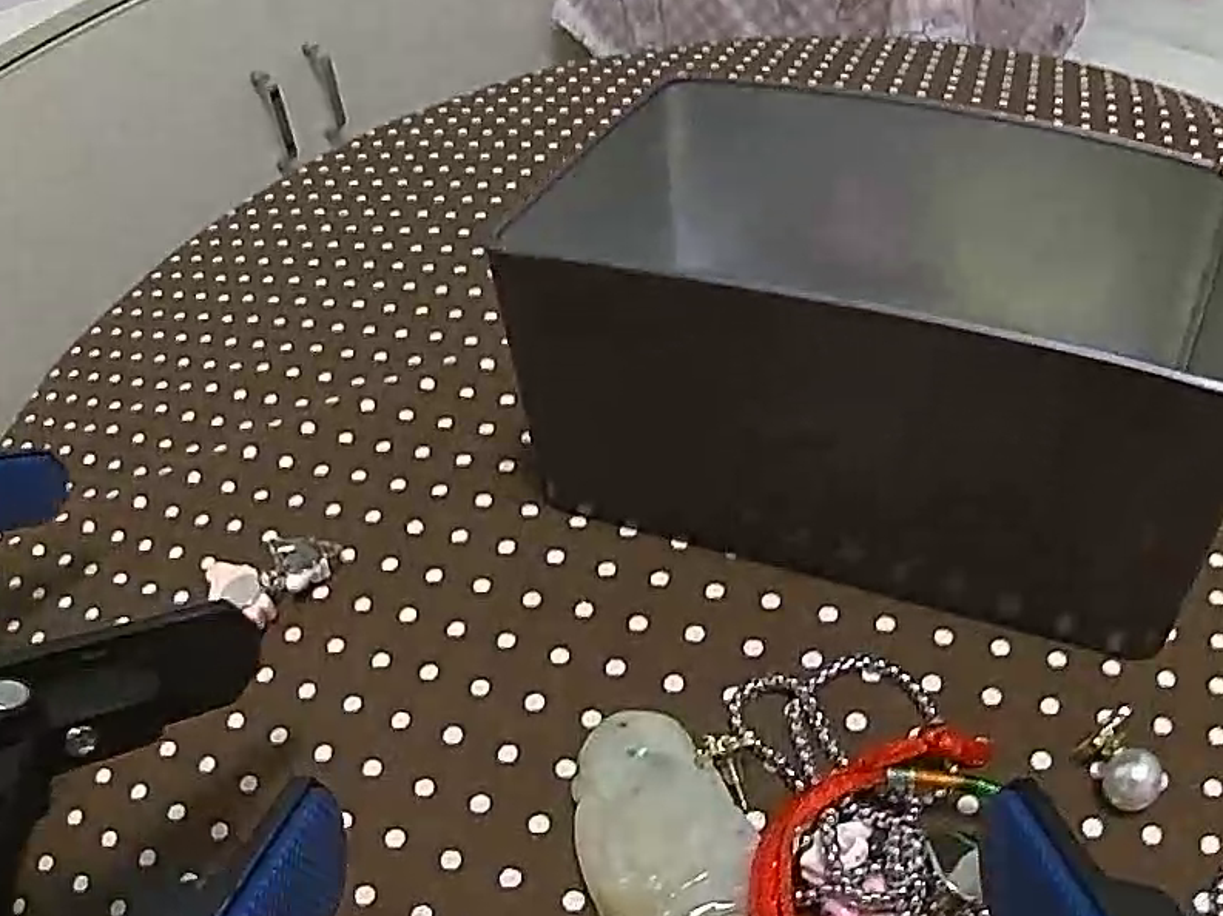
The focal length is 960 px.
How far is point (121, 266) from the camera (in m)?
0.687
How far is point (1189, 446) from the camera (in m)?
0.136
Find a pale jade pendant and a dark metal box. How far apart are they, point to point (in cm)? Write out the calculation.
Pale jade pendant: at (665, 847), depth ≈ 15.1 cm
Dark metal box: at (896, 346), depth ≈ 14.7 cm
Gap across the image ≈ 8.9 cm
Depth gap = 15.1 − 14.7 = 0.4 cm
Distance = √(gap across the image² + depth gap²) = √(8.9² + 0.4²) = 8.9 cm
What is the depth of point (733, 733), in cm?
17.2
